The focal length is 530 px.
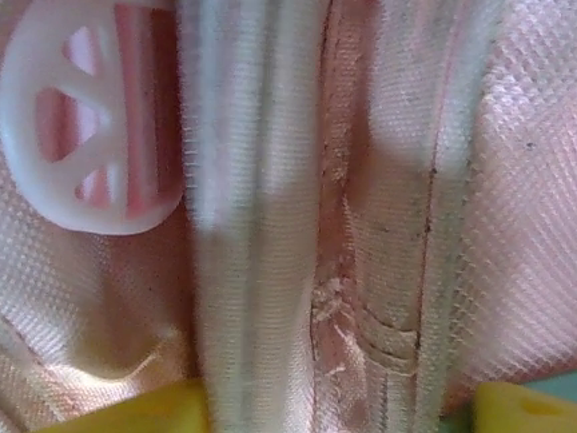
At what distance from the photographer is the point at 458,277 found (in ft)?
0.287

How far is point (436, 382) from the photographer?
0.091 meters

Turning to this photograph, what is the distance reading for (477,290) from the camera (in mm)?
88

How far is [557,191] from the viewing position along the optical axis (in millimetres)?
89

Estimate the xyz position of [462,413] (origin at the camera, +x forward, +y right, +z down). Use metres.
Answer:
(0.093, 0.031, 0.036)

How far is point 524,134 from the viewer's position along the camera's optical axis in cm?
8.4

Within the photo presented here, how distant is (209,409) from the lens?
8.8 centimetres

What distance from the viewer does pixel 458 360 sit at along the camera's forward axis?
9.1cm

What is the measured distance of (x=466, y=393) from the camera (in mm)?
92

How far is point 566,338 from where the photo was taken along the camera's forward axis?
0.098 metres
